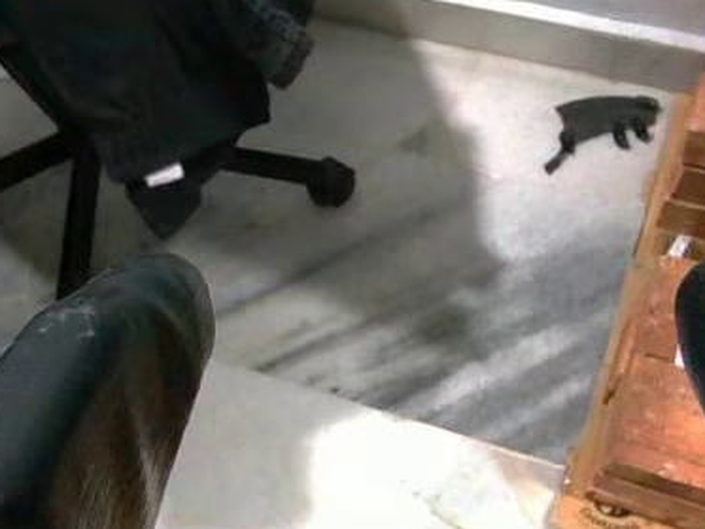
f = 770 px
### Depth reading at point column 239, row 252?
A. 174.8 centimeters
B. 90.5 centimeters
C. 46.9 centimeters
B

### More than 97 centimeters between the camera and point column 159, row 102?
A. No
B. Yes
A

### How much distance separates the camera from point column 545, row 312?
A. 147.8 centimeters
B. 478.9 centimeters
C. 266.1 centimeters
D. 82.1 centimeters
D

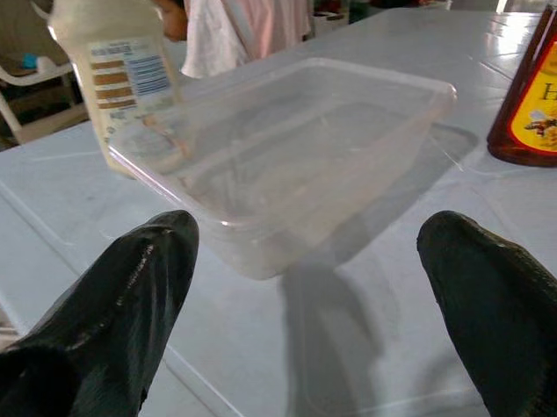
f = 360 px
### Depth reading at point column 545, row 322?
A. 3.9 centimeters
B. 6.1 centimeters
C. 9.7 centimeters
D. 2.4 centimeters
B

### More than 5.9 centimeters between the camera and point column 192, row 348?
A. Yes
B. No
A

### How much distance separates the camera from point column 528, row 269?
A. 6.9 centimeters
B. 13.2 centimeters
A

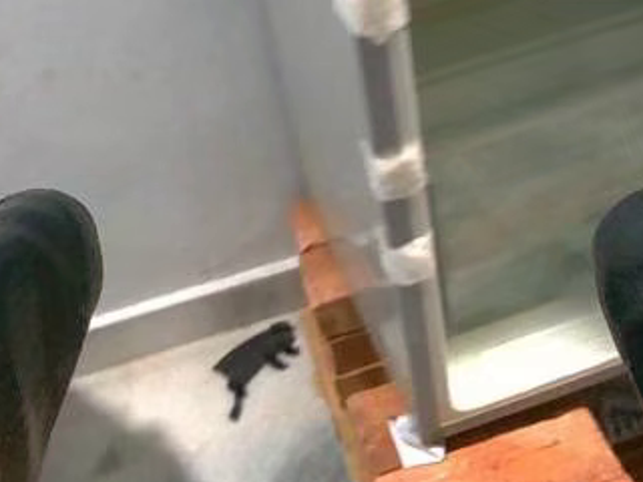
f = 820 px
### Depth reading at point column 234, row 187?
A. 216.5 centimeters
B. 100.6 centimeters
B

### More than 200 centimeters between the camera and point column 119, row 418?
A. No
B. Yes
A

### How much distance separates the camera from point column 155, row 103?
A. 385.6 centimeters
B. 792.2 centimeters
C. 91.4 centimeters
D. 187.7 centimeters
C

